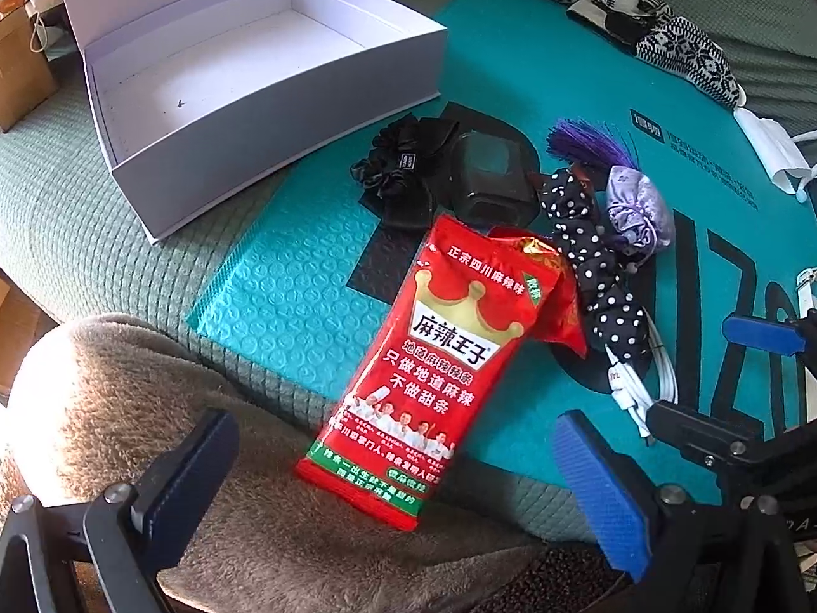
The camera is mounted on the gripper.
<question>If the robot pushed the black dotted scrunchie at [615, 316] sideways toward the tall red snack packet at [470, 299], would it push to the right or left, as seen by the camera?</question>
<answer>left</answer>
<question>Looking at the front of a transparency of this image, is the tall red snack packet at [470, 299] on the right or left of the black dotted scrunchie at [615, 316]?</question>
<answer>left</answer>
